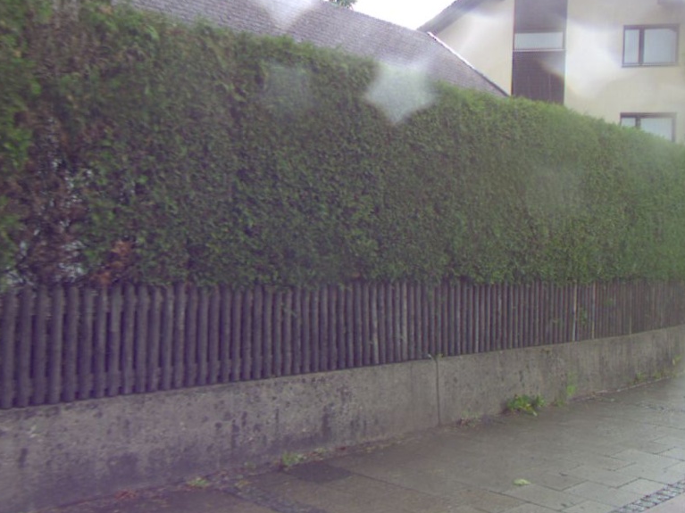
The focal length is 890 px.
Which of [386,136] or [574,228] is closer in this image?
[386,136]

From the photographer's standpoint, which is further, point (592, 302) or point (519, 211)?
point (592, 302)

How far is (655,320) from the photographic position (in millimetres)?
10414

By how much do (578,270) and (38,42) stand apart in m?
5.77

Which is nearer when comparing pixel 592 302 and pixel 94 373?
pixel 94 373

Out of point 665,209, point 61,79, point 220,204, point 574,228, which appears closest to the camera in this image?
point 61,79

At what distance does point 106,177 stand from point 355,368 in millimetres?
2340

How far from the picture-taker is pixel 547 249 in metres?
8.11

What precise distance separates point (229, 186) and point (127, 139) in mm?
784

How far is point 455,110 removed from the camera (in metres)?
6.91

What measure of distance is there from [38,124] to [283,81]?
70.2 inches

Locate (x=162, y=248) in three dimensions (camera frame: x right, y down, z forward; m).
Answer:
(-1.00, -0.04, 4.79)

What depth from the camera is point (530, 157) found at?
7814 mm

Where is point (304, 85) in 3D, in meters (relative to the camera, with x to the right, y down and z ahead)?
(-0.25, -1.05, 5.70)

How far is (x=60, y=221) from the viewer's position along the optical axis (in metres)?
4.53

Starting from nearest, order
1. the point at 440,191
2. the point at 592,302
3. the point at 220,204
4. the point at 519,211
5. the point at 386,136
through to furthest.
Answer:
the point at 220,204, the point at 386,136, the point at 440,191, the point at 519,211, the point at 592,302

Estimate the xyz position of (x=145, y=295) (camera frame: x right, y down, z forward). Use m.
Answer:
(-1.08, 0.21, 4.77)

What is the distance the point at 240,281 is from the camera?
5.31 m

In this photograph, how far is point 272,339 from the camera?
565 cm

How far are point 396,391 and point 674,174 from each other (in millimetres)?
5685

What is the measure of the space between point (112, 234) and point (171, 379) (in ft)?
3.43

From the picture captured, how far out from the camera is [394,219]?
6348mm

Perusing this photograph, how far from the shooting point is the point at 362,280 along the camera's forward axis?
6.38m
